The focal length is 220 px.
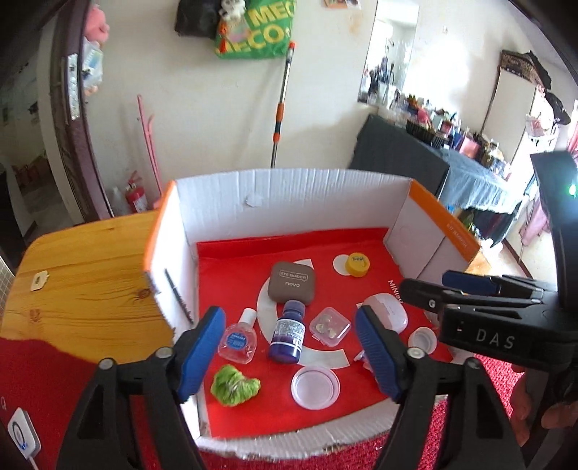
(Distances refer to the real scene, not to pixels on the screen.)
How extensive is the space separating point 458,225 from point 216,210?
10.44 inches

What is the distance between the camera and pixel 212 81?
79.6cm

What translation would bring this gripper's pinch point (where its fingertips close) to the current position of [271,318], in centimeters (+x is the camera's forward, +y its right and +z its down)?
(8.6, -1.9, 3.5)

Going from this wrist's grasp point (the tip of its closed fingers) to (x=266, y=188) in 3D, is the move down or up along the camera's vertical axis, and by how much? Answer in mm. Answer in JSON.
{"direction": "up", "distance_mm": 96}

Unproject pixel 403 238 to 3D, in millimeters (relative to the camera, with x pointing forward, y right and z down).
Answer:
(278, 156, -16)

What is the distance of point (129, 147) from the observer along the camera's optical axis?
2.988 feet

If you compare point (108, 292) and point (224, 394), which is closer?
point (224, 394)

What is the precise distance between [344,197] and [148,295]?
25.5cm

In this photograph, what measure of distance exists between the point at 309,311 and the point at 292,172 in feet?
0.47

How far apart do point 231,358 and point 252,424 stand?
0.213ft

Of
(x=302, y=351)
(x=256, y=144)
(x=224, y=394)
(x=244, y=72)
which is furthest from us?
(x=256, y=144)

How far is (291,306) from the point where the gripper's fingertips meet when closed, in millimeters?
88

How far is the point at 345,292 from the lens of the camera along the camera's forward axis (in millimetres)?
248

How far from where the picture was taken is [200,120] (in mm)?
935

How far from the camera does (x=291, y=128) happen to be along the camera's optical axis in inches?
41.60

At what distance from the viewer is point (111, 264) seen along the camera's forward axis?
23.6 cm

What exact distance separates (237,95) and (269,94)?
15.9cm

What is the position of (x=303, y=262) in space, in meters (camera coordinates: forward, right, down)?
(0.270, 0.016, 0.016)

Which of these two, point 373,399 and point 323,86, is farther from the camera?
point 323,86

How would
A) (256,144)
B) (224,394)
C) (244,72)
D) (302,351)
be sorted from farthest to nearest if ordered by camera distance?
1. (256,144)
2. (244,72)
3. (302,351)
4. (224,394)

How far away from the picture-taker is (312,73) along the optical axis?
33.03 inches

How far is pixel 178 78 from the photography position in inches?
29.11

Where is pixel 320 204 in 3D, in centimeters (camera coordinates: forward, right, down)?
(24.4, 3.4, -5.0)

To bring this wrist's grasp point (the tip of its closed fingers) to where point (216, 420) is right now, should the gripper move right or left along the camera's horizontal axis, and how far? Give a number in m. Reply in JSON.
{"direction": "left", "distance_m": 0.063}

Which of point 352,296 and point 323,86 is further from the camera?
point 323,86

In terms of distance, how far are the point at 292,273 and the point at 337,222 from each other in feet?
0.28

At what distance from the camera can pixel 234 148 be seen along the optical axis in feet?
3.58
